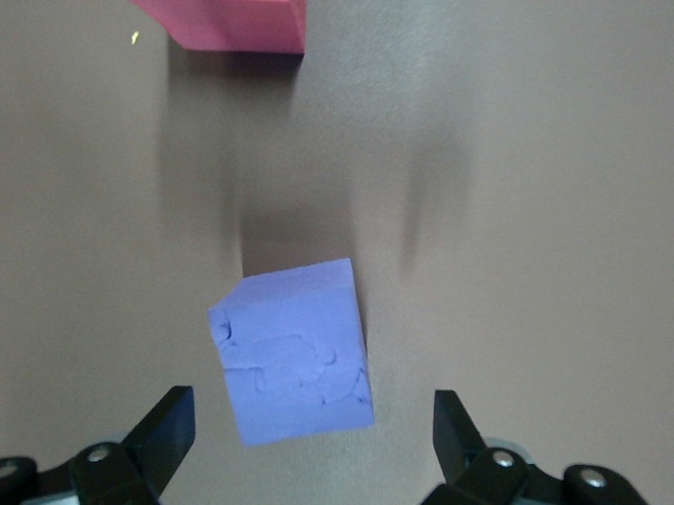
The up/down offset of the pink block @ x=202, y=25 from the tool axis, in the tool frame, is 6.2 in up.
Centering the tool tip on the purple-blue block @ x=286, y=330 calls for a sideways translation of 0.4 in to the left.
From the hand's current position, the pink block @ x=202, y=25 is to the left.
